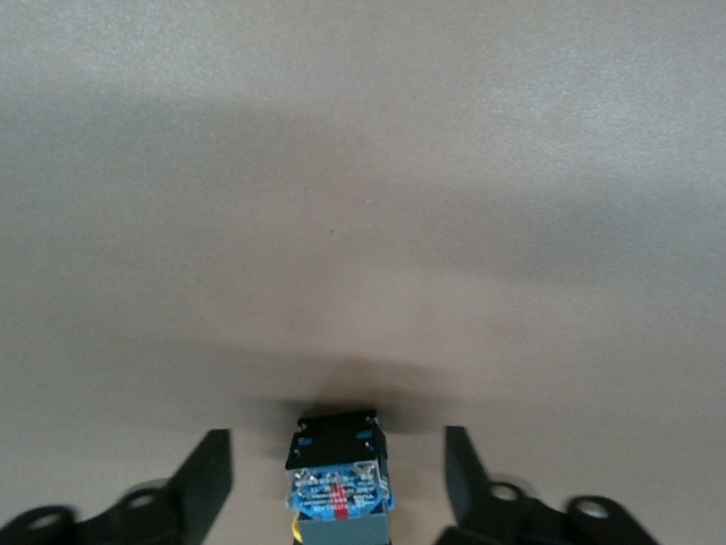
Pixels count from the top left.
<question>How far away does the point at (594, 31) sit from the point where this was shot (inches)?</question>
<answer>Approximately 5.2 inches.</answer>
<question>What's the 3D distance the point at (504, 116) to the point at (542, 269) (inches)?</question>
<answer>Around 2.1 inches, point to point.</answer>
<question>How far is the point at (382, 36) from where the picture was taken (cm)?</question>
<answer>The depth is 13.3 centimetres.</answer>
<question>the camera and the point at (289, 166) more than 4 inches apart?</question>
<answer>yes</answer>
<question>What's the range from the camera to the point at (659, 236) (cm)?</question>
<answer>15.1 centimetres, roughly.</answer>
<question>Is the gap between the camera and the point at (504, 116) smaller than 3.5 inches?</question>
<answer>no</answer>
